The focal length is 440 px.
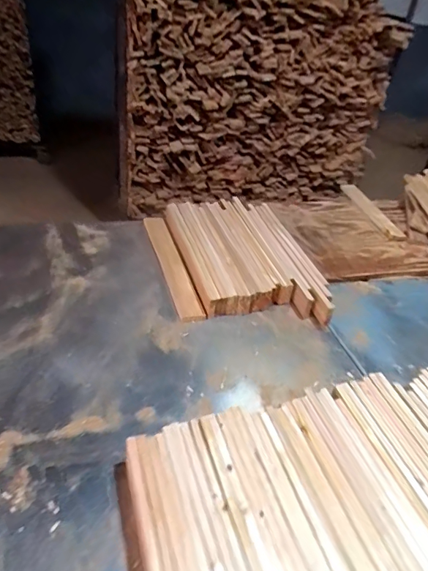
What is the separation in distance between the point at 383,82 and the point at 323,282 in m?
1.882

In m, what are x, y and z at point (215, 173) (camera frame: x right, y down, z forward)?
(0.008, -0.634, 2.522)

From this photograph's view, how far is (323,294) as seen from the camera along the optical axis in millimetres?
1082

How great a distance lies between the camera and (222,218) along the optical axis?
1.351 metres

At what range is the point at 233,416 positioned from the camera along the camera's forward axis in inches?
29.96

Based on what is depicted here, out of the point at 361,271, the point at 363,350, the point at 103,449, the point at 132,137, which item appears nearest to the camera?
the point at 103,449

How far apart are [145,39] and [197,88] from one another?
32.9 centimetres

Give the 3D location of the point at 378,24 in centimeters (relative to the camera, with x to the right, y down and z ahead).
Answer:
(85.7, -135.7, 230.8)

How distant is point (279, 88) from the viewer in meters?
2.349

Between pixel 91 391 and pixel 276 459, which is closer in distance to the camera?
pixel 276 459

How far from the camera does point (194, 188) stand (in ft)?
8.346

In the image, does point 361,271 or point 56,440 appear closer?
point 56,440

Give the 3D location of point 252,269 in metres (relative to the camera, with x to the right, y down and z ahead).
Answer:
(0.101, -0.044, 1.173)

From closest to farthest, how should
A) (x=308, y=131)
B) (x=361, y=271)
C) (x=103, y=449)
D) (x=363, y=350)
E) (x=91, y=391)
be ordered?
(x=103, y=449), (x=91, y=391), (x=363, y=350), (x=361, y=271), (x=308, y=131)

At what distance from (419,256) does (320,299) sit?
1.727 ft

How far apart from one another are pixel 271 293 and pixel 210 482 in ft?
1.730

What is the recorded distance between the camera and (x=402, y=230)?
5.037 feet

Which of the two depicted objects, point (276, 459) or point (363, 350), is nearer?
point (276, 459)

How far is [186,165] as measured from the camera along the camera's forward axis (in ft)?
7.966

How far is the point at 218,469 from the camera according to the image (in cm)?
67.6

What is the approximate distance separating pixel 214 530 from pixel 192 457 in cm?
10.8

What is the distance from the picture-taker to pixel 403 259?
4.597ft

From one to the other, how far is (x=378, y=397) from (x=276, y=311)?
350 millimetres
